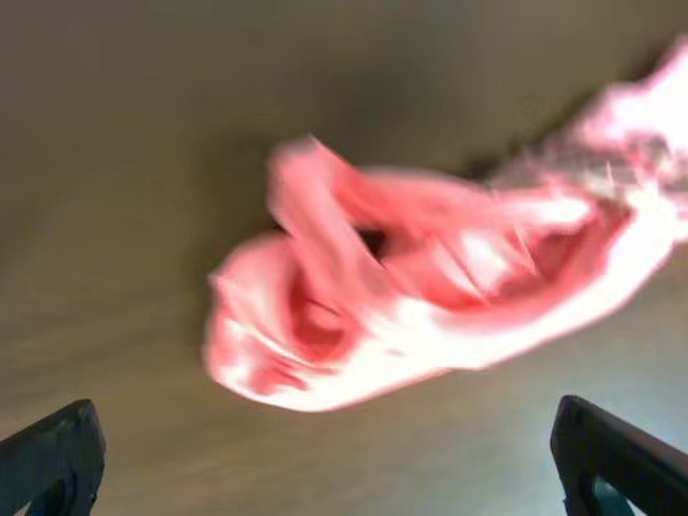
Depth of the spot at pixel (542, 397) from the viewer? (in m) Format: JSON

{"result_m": 0.307}

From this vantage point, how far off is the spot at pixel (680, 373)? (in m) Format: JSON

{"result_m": 0.339}

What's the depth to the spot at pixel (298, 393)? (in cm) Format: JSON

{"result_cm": 25.1}

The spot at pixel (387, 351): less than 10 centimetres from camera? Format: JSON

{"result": false}

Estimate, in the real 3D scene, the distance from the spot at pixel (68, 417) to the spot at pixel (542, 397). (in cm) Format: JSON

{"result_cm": 29.4}

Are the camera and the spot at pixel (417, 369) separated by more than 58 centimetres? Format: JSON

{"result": false}

